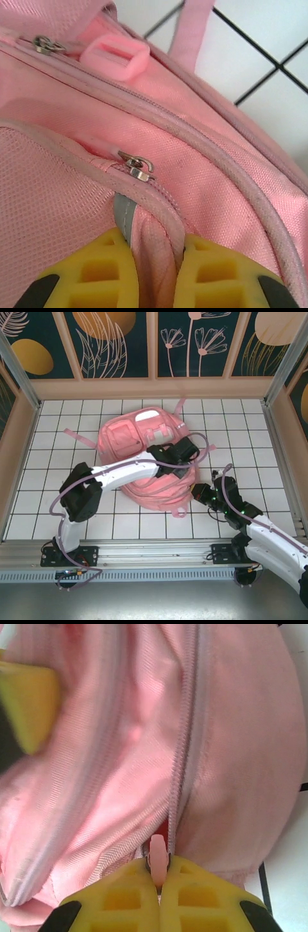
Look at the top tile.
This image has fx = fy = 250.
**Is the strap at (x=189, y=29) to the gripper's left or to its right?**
Right

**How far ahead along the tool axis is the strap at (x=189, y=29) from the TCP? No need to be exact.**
~0.18 m

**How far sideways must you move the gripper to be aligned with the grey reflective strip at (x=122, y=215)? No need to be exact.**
0.01 m left

